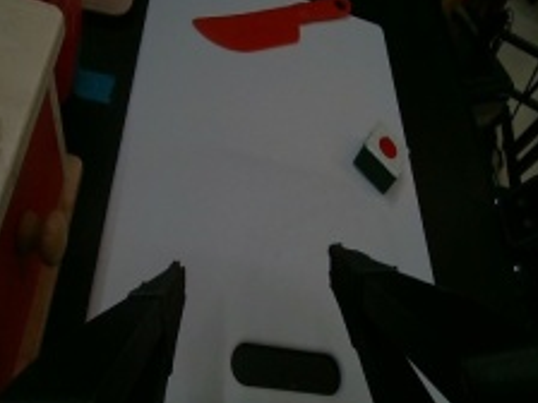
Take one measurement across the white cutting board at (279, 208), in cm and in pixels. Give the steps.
Real span ≈ 27.9 cm
Opposite edges: (117, 176), (423, 237)
Apparent span = √((423 − 117)² + (237 − 176)²) = 312 px
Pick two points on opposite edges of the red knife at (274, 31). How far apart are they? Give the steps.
Real span ≈ 3.7 cm
Opposite edges: (271, 10), (276, 44)
Apparent span = √((276 − 271)² + (44 − 10)²) = 34 px
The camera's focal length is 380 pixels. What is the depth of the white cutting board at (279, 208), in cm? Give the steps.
Depth = focal length × real span ÷ apparent span = 380 × 27.9 ÷ 312 = 34.0 cm
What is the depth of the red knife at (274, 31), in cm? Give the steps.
Depth = focal length × real span ÷ apparent span = 380 × 3.7 ÷ 34 = 41.4 cm
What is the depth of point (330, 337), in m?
0.29
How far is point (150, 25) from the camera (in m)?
0.37
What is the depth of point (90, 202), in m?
0.28
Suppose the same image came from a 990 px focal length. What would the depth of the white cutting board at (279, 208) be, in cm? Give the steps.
Depth = focal length × real span ÷ apparent span = 990 × 27.9 ÷ 312 = 88.5 cm
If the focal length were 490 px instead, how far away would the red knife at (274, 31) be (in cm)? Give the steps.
Depth = focal length × real span ÷ apparent span = 490 × 3.7 ÷ 34 = 53.3 cm
